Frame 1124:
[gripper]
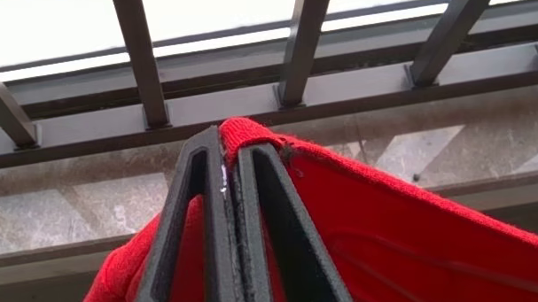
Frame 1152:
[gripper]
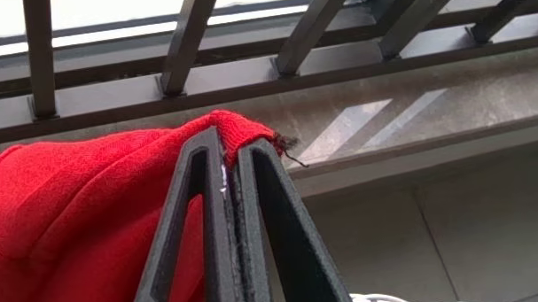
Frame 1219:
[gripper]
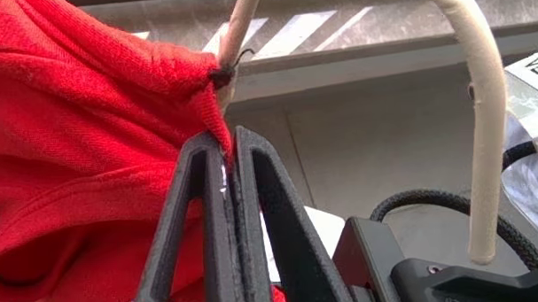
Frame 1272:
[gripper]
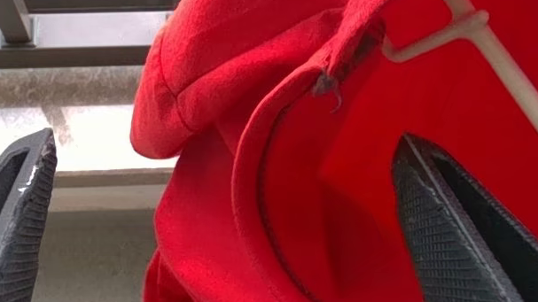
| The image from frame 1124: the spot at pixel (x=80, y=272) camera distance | 80 cm |
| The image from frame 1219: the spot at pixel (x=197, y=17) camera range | 71 cm |
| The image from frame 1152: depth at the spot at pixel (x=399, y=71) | 71 cm |
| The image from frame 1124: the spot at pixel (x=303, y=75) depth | 52 cm |
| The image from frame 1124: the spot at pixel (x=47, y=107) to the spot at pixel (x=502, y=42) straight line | 45 cm |
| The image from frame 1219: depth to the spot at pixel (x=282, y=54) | 75 cm |
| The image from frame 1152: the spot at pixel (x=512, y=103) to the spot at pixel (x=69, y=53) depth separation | 22 cm |
